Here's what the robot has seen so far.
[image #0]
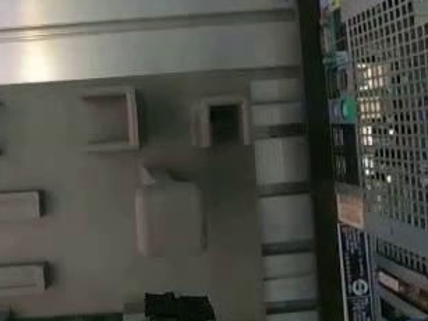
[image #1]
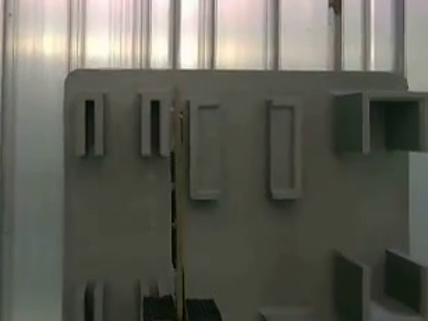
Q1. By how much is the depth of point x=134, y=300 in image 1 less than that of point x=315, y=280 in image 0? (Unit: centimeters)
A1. 6.8 centimetres

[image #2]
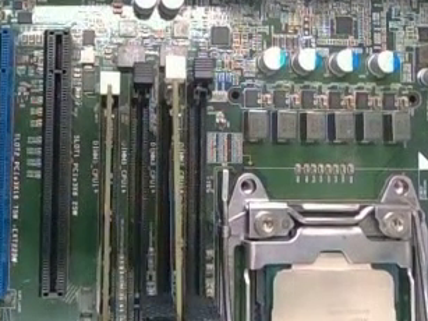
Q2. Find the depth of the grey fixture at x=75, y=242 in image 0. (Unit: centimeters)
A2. ~35.9 centimetres

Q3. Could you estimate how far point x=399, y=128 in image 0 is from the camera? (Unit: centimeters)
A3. ~28.4 centimetres

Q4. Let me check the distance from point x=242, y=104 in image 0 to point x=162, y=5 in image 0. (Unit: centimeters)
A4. ~9.2 centimetres

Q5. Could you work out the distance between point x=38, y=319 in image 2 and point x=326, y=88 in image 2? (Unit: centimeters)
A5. ~13.1 centimetres

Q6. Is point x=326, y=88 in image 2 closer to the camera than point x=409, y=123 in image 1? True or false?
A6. true

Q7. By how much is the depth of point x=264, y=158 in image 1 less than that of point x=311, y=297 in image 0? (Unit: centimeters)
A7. 5.9 centimetres

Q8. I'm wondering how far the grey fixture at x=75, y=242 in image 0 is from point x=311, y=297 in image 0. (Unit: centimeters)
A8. ~16.3 centimetres

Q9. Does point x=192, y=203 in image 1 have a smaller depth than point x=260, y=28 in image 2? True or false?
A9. false

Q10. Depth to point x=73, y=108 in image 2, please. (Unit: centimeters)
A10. ~18.9 centimetres

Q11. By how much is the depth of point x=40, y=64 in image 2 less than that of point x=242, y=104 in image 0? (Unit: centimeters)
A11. 14.9 centimetres

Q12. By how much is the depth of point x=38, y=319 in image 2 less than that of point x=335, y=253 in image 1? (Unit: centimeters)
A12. 15.6 centimetres

